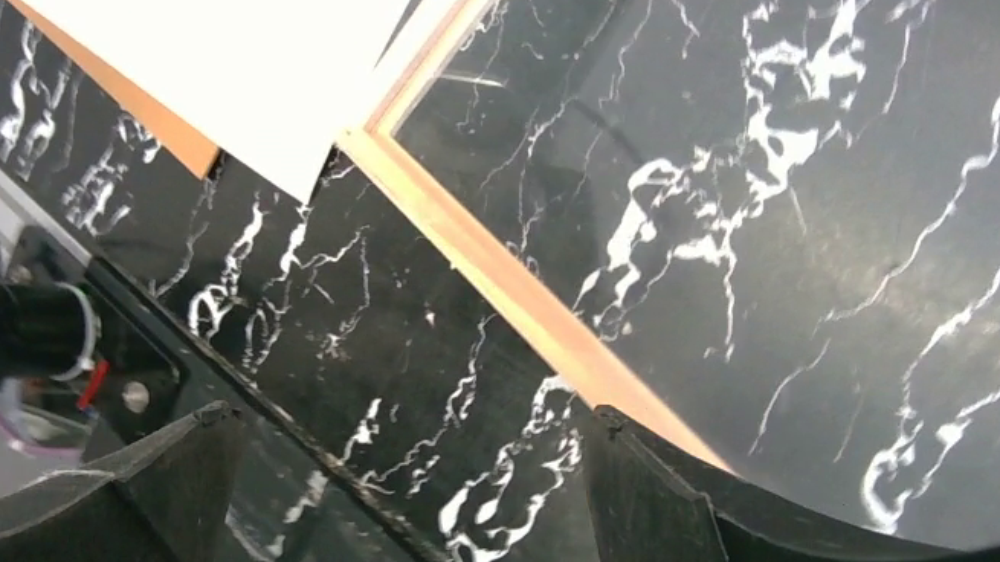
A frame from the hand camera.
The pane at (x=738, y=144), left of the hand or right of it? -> right
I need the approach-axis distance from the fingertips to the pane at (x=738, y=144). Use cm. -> 15.3
